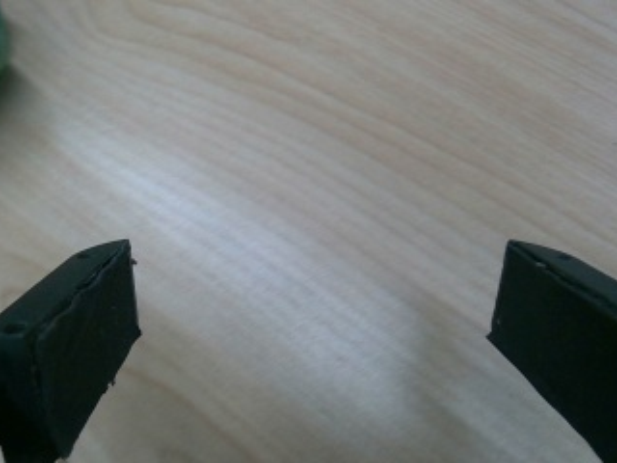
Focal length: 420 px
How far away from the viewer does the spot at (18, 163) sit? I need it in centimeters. 13.6 cm.
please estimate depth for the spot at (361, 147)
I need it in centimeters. 14.4 cm.
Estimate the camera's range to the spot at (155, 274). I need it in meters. 0.123 m.
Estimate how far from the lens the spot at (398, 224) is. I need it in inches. 5.3 in.
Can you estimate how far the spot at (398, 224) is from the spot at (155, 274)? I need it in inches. 3.0 in.
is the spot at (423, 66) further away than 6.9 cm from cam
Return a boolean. True
